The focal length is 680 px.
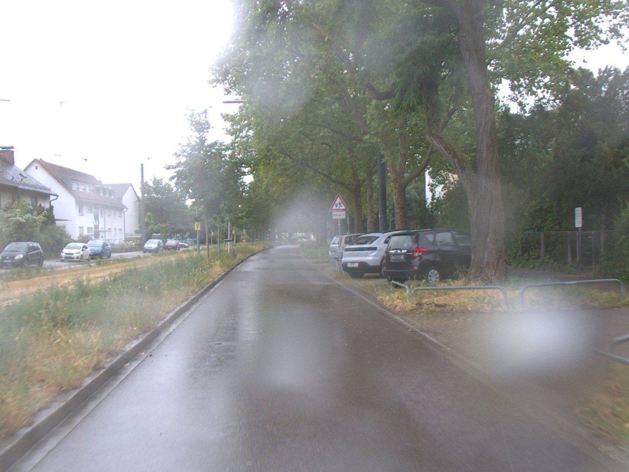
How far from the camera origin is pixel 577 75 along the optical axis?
73.3 ft

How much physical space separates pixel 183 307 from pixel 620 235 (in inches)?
480

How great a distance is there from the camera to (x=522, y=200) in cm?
2519

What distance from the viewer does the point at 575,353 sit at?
28.6 ft

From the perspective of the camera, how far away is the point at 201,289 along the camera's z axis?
1879 centimetres

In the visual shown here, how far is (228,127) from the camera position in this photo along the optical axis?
47.3 meters

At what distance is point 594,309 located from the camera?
41.3 ft

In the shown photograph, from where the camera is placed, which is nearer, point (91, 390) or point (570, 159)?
point (91, 390)

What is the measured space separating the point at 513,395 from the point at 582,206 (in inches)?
665

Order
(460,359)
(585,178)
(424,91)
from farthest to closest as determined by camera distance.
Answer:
(585,178) → (424,91) → (460,359)

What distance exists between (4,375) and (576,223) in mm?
20363

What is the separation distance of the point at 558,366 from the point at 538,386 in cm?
103

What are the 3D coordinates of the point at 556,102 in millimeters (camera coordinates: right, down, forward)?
(8179, -4311, 23331)

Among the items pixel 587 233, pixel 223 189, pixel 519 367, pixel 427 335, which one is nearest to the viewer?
pixel 519 367

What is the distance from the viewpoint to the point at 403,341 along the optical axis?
400 inches

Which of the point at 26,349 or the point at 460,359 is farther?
the point at 460,359

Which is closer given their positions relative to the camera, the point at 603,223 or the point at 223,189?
the point at 603,223

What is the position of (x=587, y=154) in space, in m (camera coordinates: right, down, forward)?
(8.83, -2.51, 22.35)

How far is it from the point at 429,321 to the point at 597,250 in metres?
10.00

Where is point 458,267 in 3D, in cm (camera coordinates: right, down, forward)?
(339, 71, 1614)

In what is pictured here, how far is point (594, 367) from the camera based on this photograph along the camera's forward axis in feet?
20.9

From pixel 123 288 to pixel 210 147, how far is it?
55.5 feet

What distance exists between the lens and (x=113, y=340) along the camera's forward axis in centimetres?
845
